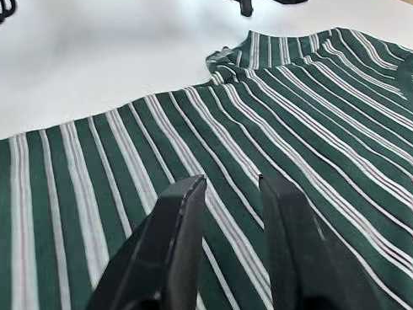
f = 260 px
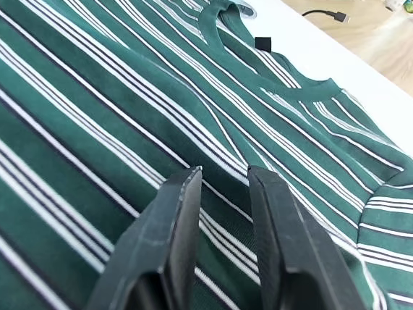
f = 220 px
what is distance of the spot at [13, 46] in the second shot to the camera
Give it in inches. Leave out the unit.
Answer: 5.5
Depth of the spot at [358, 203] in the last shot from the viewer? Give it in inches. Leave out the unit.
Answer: 5.9
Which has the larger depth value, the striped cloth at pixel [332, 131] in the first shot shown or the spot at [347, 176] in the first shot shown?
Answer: striped cloth at pixel [332, 131] in the first shot shown
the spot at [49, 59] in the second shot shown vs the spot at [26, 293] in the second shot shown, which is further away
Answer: spot at [49, 59] in the second shot shown
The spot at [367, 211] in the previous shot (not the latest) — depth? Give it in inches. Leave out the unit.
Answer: 6.2
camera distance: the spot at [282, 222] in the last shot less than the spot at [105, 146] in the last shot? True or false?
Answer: True.
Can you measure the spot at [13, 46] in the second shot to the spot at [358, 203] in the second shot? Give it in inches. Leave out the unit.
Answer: 9.6
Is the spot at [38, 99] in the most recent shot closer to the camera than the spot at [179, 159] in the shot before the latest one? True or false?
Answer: True.
